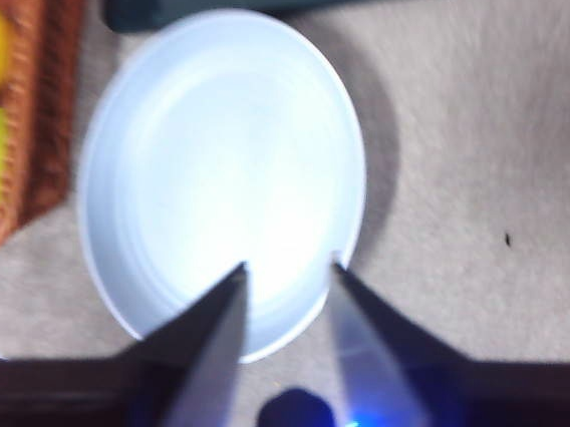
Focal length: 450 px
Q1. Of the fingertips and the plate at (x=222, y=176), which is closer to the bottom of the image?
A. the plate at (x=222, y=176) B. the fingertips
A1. B.

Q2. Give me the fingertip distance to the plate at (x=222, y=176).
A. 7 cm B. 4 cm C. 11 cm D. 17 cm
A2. D.

